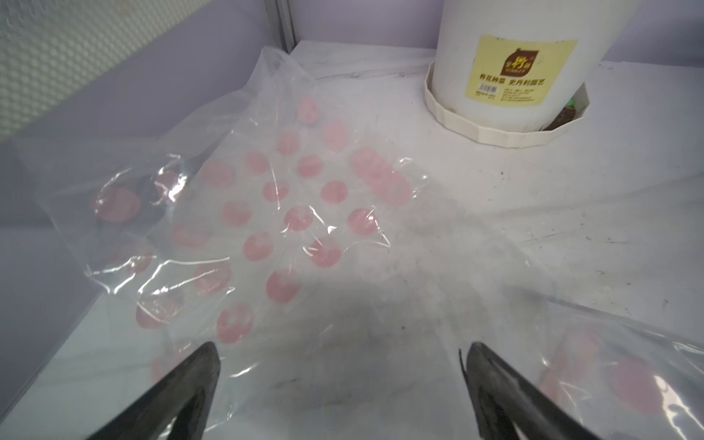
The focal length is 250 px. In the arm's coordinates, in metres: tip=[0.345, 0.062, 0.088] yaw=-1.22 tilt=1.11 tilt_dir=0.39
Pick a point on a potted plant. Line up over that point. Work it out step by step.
Potted plant: pixel (510, 69)
Going straight down, the gripper lands at: (356, 377)
Gap right in the picture ~ 0.132 m
Gap up in the picture ~ 0.189 m
Picture right, in the arm's axes = (cos(yaw), sin(yaw)) = (cos(-1.22), sin(-1.22)) = (0.344, -0.939)
Picture up, in the arm's axes = (-sin(yaw), cos(yaw)) = (0.939, 0.344)
Move = gap right * picture right + gap up * picture up = 0.132 * (0.344, -0.939) + 0.189 * (0.939, 0.344) = (0.223, -0.059) m
Goal = tip + move = (0.345, 0.062) + (0.223, -0.059) = (0.568, 0.003) m
Length of the move = sqrt(0.223**2 + (-0.059)**2) = 0.231 m
Lined up already (within 0.02 m)? 0.231 >= 0.02, so no
